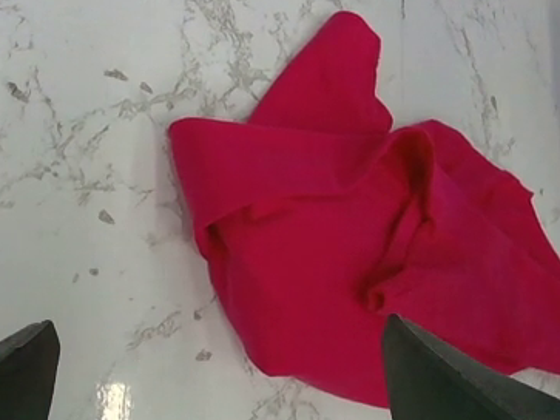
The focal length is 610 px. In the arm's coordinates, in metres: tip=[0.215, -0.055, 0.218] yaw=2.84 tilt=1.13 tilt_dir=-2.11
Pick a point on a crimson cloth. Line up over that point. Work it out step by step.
Crimson cloth: pixel (340, 223)
Spot straight below the gripper: (47, 356)
Offset right in the picture ≈ 0.170 m
Offset up in the picture ≈ 0.084 m
Picture right, in the arm's axes = (cos(yaw), sin(yaw)) = (cos(2.84), sin(2.84)) = (-0.955, 0.297)
Picture up, in the arm's axes = (-sin(yaw), cos(yaw)) = (-0.297, -0.955)
Move = offset right * picture right + offset up * picture up = 0.170 * (-0.955, 0.297) + 0.084 * (-0.297, -0.955) = (-0.187, -0.030) m
Goal = tip + move = (0.215, -0.055) + (-0.187, -0.030) = (0.028, -0.085) m
Length of the move = sqrt((-0.187)^2 + (-0.030)^2) = 0.189 m
Lined up before moving (within 0.02 m)? 0.189 >= 0.02, so no
